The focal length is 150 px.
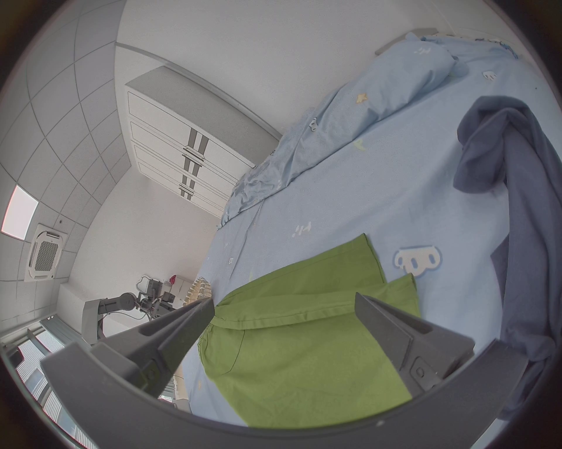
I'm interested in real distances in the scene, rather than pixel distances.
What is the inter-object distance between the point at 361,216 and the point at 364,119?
0.259 metres

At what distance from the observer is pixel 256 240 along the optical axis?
19.41 inches

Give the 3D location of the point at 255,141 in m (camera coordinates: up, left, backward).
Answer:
(0.796, 0.234, -1.328)

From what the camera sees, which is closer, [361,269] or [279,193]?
[361,269]

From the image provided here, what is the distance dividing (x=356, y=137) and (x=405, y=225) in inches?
10.96

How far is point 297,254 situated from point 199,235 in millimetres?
3416

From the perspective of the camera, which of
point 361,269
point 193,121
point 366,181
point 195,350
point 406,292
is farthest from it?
point 193,121

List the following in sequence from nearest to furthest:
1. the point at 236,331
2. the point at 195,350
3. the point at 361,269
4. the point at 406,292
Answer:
the point at 406,292 → the point at 361,269 → the point at 236,331 → the point at 195,350

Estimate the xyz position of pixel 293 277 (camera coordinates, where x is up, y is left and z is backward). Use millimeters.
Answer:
(-90, -23, -255)

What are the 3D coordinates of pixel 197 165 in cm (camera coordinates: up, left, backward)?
(64.9, 88.7, -144.5)

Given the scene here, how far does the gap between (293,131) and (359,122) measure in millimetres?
351

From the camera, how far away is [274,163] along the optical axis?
0.587m

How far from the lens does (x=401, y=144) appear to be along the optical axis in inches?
7.89

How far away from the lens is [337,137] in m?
0.352

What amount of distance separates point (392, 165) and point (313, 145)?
26.8 cm

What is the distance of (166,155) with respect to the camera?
54.81 inches

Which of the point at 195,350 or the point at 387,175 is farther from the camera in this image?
the point at 195,350

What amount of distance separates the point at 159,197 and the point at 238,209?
10.215ft

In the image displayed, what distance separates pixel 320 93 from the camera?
0.994 m

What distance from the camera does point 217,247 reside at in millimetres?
986

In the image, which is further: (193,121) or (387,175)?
(193,121)

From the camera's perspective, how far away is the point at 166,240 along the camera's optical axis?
2.831 meters

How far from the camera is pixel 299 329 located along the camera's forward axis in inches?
7.22
